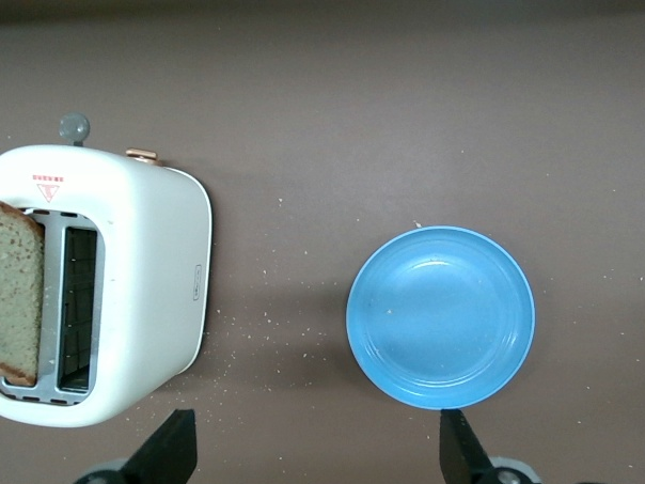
<question>From fingertips to the blue plate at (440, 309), what's the distance? Use mm.</question>
<answer>313 millimetres</answer>
<question>left shift needed to align gripper with the slice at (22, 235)? True or false?</question>
<answer>true</answer>
<question>Whether the toaster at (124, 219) is to the gripper's right. True or false?</question>
<answer>false</answer>
<question>In the approach direction, what's the distance between the fingertips and the slice? Use mm.</question>
<answer>143 millimetres</answer>
<question>For the slice, give the up-or-down offset from the gripper's boresight in the wrist image. Use mm.</question>
<answer>up by 69 millimetres</answer>
<question>gripper cam: up or down to line up with the toaster?</question>
<answer>up</answer>
